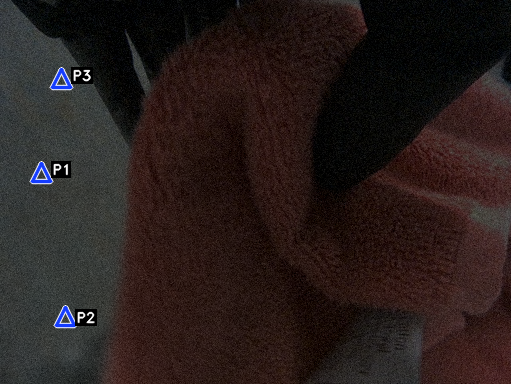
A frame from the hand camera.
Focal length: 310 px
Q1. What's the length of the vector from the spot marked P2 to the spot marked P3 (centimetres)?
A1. Approx. 44.1 centimetres

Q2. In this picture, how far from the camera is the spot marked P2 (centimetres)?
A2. Approx. 59.0 centimetres

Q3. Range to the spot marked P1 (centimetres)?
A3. Approx. 56.1 centimetres

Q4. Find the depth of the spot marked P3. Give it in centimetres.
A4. Approx. 55.9 centimetres

